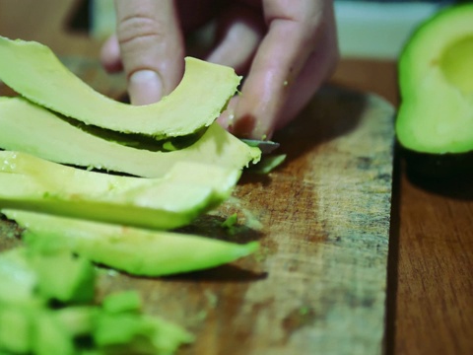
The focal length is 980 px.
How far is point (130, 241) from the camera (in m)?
0.253
